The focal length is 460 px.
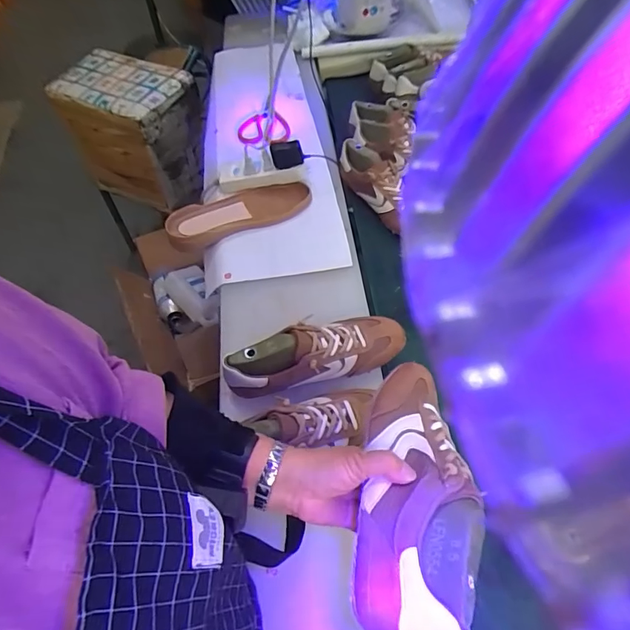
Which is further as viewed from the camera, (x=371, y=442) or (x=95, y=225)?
(x=95, y=225)

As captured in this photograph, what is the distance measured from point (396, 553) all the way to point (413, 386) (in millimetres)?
168

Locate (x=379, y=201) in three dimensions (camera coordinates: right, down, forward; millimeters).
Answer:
(128, -224, 899)

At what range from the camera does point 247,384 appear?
627 millimetres

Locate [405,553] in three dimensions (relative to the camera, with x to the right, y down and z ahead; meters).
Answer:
(0.070, 0.184, 0.353)

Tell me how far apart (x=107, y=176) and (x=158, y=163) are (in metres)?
0.324

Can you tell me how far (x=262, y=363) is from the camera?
24.08 inches

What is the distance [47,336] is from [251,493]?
0.213 m

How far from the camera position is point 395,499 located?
15.13 inches

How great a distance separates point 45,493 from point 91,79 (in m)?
1.505

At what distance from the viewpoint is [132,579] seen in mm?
239

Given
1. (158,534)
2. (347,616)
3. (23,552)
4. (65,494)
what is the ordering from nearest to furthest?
1. (23,552)
2. (65,494)
3. (158,534)
4. (347,616)

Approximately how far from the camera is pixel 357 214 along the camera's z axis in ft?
3.246

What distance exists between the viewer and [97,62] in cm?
144.5

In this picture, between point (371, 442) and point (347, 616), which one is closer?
point (371, 442)

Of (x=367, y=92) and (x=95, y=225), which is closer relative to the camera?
(x=367, y=92)

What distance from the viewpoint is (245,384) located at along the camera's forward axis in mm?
626

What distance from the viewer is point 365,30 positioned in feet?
3.915

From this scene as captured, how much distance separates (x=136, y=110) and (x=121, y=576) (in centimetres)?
133.9

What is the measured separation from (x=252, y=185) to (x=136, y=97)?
2.255 ft

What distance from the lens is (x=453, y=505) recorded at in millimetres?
376

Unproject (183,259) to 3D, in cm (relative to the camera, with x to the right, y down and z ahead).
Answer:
(-46.4, -19.5, 161.3)

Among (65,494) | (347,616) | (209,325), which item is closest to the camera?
(65,494)
